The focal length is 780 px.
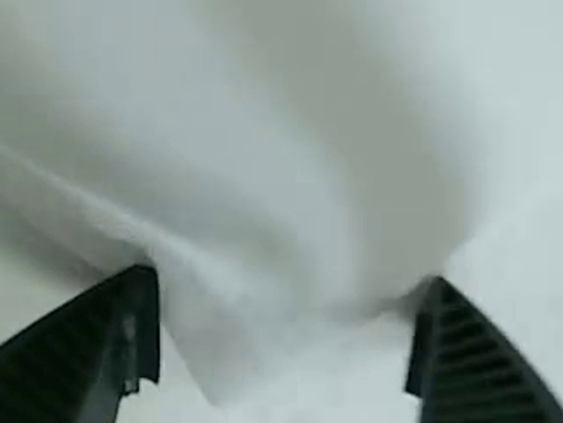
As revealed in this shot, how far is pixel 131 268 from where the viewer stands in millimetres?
117

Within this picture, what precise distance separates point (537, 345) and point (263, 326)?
0.139 ft

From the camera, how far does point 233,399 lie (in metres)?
0.129

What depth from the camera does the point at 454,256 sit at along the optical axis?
0.389 feet

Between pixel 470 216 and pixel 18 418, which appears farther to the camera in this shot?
pixel 470 216

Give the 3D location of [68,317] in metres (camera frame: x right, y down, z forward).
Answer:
(-0.030, 0.015, 0.111)

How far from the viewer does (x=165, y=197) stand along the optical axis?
0.112 m

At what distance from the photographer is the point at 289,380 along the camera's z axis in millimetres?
128

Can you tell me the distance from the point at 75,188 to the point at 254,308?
0.033 meters

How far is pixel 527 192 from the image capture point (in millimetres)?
114

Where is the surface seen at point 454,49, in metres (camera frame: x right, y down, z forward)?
(0.022, -0.021, 0.104)

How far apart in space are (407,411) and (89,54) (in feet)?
0.250

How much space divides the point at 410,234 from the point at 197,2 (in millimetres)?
45

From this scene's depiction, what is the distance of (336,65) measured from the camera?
104mm

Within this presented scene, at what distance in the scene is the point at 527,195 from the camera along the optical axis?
0.115m

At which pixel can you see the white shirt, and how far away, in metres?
(204,25), 0.101 metres
